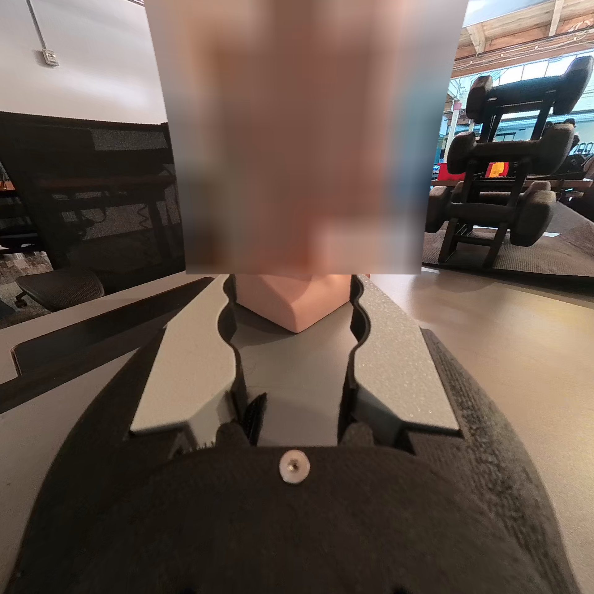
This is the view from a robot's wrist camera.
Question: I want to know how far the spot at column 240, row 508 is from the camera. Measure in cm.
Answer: around 4.5 centimetres

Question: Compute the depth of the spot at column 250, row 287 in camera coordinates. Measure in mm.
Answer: around 300 millimetres

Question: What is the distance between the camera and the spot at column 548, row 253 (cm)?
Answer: around 47.7 centimetres

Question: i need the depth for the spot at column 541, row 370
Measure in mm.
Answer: around 225 millimetres

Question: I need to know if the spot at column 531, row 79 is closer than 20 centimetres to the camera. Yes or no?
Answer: no

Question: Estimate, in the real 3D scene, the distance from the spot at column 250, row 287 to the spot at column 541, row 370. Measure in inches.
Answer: around 11.7 inches

